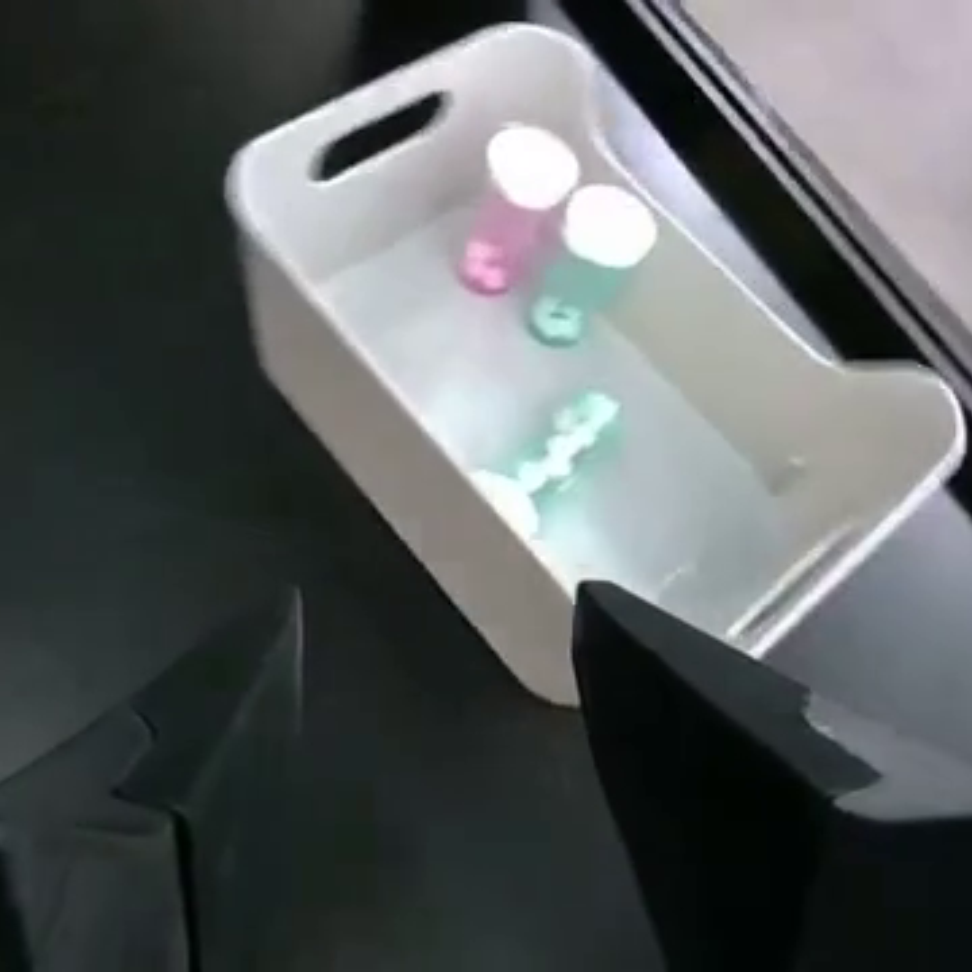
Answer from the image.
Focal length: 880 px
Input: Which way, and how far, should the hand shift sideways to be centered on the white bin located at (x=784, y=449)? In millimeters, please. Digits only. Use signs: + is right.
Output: 136
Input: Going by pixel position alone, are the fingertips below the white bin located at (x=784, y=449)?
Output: yes
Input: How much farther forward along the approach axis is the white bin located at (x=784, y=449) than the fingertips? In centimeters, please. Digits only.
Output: 20.0
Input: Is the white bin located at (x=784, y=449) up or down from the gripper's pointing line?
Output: down
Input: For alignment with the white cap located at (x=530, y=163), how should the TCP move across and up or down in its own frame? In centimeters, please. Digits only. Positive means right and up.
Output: 4.1, 5.2
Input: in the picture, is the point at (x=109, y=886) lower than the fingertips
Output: yes
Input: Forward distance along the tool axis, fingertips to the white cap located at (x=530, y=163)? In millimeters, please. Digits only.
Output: 212
